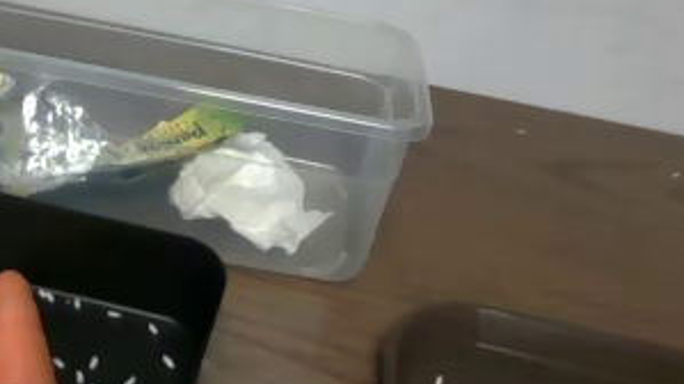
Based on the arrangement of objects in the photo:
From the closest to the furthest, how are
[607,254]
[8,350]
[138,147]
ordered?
[8,350] → [138,147] → [607,254]

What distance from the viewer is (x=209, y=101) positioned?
327 mm

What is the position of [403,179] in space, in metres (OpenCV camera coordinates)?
(0.038, -0.009, 0.491)

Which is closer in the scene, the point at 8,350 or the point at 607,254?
the point at 8,350

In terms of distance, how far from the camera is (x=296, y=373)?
33.0 cm

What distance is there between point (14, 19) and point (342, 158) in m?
0.249

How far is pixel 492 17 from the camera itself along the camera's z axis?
1.965 feet

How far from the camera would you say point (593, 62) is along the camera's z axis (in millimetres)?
618

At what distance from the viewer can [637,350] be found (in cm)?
39.2

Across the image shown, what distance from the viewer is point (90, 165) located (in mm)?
359

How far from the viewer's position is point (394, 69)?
42.6cm

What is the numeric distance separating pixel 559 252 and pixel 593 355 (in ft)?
0.296

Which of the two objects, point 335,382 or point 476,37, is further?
point 476,37

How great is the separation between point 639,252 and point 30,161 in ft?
1.193

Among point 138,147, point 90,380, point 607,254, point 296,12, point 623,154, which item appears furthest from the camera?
point 623,154

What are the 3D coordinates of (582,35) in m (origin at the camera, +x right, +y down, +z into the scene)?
(0.188, -0.124, 0.606)

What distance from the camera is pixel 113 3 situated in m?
0.443

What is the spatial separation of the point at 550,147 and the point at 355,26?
0.217 m

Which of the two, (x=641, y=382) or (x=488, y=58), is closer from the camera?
(x=641, y=382)

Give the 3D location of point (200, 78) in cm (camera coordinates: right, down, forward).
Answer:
(-9.0, -7.1, 46.0)

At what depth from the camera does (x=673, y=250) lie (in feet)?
1.610

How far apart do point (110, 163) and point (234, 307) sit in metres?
0.094

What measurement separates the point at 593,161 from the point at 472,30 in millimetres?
138
